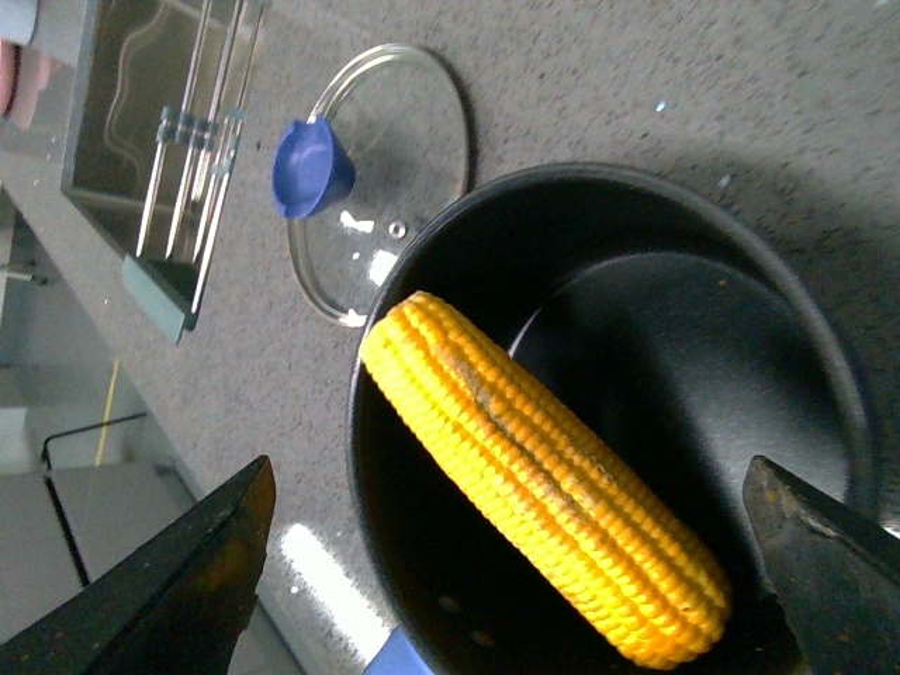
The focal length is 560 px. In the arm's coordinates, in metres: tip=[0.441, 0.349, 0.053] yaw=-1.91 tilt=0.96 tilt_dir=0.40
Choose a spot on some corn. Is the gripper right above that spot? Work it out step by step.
Corn: at (639, 575)
Where the gripper would land: (734, 446)
Offset right in the image: about -0.015 m
Offset up in the image: about -0.038 m
Image right, in the arm's axes = (cos(yaw), sin(yaw)) = (cos(-1.91), sin(-1.91)) = (-0.333, -0.943)
Image up, in the arm's axes = (-sin(yaw), cos(yaw)) = (0.943, -0.333)
Move = offset right * image right + offset up * image up = -0.015 * (-0.333, -0.943) + (-0.038) * (0.943, -0.333) = (-0.031, 0.027) m
New position = tip + move = (0.441, 0.349) + (-0.031, 0.027) = (0.410, 0.376) m
Distance to move = sqrt((-0.031)^2 + 0.027^2) = 0.041 m
Lined up (within 0.02 m)? 0.041 >= 0.02, so no
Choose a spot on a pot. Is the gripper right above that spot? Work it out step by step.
Pot: at (654, 315)
Where the gripper would land: (734, 446)
Offset right in the image: about -0.026 m
Offset up in the image: about 0.049 m
Image right, in the arm's axes = (cos(yaw), sin(yaw)) = (cos(-1.91), sin(-1.91)) = (-0.333, -0.943)
Image up, in the arm's axes = (-sin(yaw), cos(yaw)) = (0.943, -0.333)
Move = offset right * image right + offset up * image up = -0.026 * (-0.333, -0.943) + 0.049 * (0.943, -0.333) = (0.055, 0.008) m
New position = tip + move = (0.441, 0.349) + (0.055, 0.008) = (0.496, 0.357) m
Distance to move = sqrt(0.055^2 + 0.008^2) = 0.056 m
Lined up (within 0.02 m)? 0.056 >= 0.02, so no
